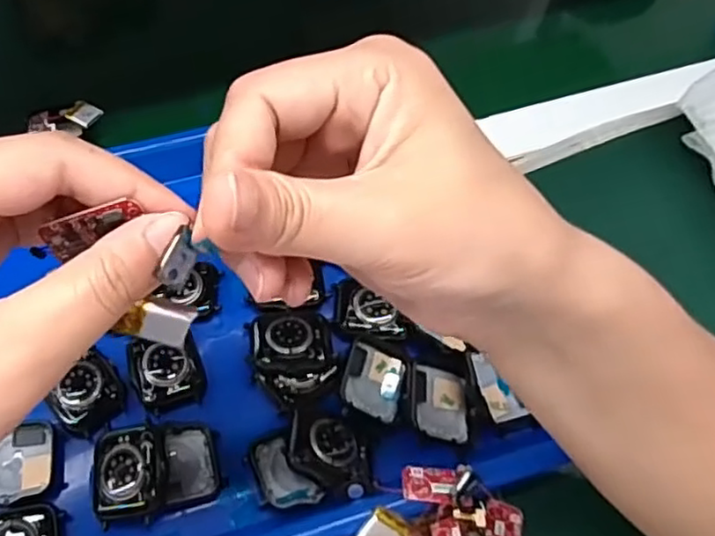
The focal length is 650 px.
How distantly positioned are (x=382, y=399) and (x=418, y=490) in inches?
2.17

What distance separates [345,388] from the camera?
342 millimetres

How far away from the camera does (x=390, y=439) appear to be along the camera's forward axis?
340mm

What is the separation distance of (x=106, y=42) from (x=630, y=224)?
0.850 metres

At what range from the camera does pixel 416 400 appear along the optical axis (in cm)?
34.3

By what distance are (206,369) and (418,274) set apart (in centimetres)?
20.4

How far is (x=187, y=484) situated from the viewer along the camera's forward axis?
0.310 m

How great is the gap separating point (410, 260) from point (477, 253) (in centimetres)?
1.7

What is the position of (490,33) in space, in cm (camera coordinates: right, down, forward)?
(19.9, -37.4, 106.4)

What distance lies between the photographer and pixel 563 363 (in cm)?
22.4

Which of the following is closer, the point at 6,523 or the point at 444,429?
the point at 6,523

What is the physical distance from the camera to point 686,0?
1238 mm

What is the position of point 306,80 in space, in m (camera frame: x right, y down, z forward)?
(-0.014, -0.048, 0.162)

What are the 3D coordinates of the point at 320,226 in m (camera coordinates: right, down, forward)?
(-0.010, -0.010, 0.154)

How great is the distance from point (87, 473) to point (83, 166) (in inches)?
8.37

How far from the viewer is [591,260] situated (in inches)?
7.87

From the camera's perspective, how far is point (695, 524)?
280mm

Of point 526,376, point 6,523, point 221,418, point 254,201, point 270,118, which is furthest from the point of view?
point 221,418

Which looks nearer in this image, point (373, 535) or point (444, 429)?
point (373, 535)

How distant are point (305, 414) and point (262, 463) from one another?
3.2 cm

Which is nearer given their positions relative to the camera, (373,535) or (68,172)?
(68,172)

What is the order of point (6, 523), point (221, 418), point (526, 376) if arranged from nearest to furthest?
point (526, 376) < point (6, 523) < point (221, 418)

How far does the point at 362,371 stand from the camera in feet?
1.151
